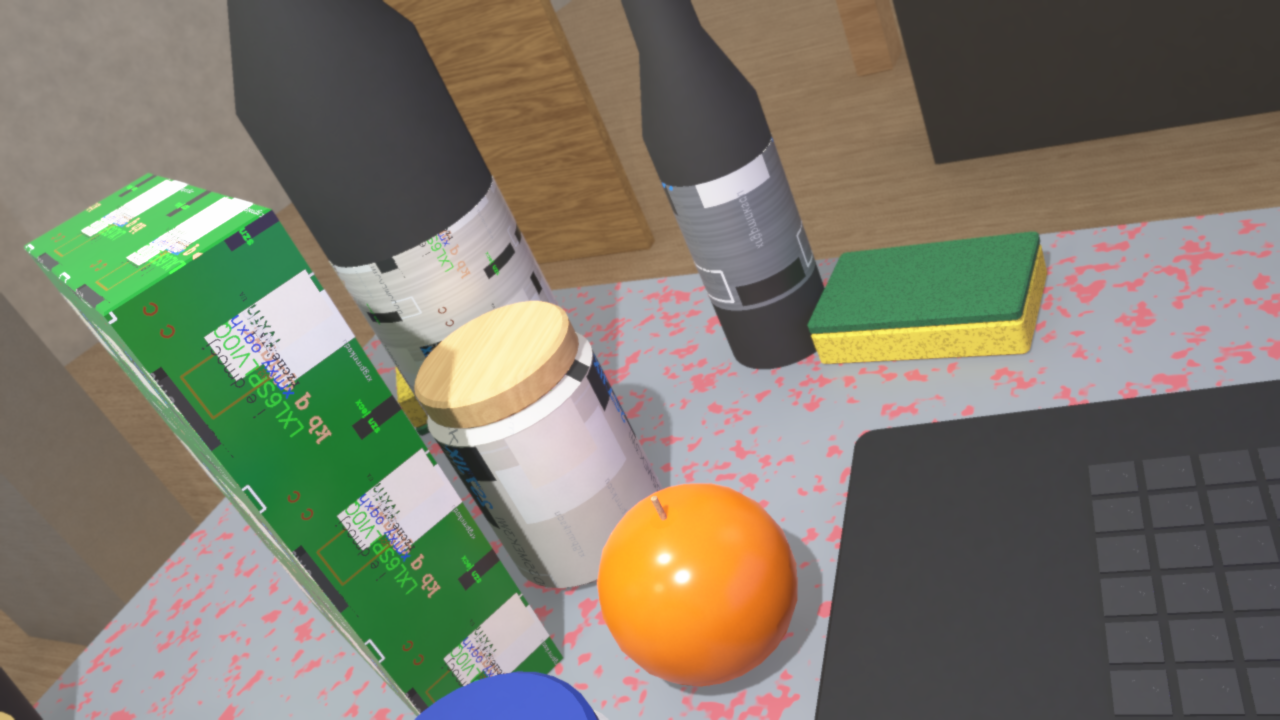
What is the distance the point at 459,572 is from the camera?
0.400 m

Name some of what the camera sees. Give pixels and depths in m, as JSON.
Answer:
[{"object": "sponge", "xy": [932, 301], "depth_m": 0.502}, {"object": "box", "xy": [295, 429], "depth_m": 0.348}]

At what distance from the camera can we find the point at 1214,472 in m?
0.374

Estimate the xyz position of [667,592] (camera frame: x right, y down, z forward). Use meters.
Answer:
(0.010, 0.082, 0.363)

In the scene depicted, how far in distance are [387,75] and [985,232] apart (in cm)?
165.5

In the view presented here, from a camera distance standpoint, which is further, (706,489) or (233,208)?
(706,489)

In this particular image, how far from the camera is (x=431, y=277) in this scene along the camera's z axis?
0.469 m

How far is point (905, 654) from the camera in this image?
1.193ft

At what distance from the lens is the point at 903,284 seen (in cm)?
52.3

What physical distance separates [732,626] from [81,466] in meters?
1.605

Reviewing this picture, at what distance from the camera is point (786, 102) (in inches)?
109.95

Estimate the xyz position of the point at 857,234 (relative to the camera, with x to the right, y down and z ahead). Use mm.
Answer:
(438, -253, 2081)

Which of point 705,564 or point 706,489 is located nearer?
point 705,564

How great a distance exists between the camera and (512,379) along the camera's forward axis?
41.6 centimetres

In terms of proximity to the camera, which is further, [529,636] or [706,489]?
[529,636]

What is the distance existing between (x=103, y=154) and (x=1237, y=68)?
3232 millimetres

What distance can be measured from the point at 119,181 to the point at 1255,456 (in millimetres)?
3690

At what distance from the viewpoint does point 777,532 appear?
0.385 metres
